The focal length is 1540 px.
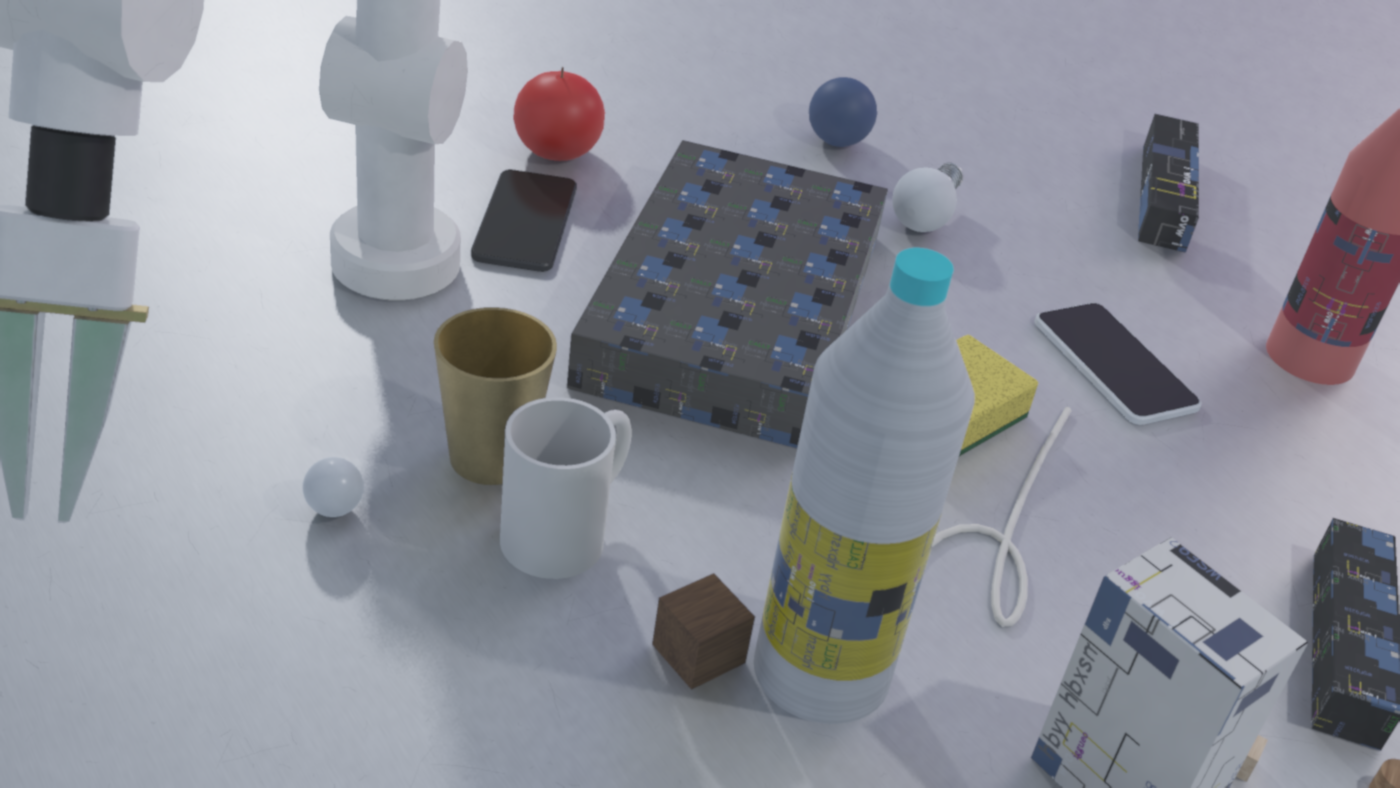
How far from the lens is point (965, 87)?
1641 millimetres

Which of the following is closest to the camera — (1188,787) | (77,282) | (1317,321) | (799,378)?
(77,282)

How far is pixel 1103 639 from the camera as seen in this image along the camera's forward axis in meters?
0.86

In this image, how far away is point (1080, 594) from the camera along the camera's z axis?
1057mm

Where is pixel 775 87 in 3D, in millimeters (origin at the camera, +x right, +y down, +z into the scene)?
(78, -317, 1589)

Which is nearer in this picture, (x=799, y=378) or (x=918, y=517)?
(x=918, y=517)

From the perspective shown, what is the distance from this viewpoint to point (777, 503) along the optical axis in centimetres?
109.2

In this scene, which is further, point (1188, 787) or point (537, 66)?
point (537, 66)

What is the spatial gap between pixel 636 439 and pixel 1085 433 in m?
0.35

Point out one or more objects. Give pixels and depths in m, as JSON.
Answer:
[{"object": "ball", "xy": [333, 486], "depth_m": 1.003}, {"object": "cube", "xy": [702, 630], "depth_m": 0.931}]

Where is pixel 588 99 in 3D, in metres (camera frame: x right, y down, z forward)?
(-0.100, -0.265, 1.382)

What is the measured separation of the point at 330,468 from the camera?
100.8cm

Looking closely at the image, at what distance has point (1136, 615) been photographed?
2.723 feet

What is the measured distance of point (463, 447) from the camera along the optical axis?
41.34 inches

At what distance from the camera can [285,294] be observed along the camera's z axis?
1.21m

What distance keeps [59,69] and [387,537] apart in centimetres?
38.8

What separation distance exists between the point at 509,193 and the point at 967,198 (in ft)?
1.43

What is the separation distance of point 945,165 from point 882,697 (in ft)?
2.06
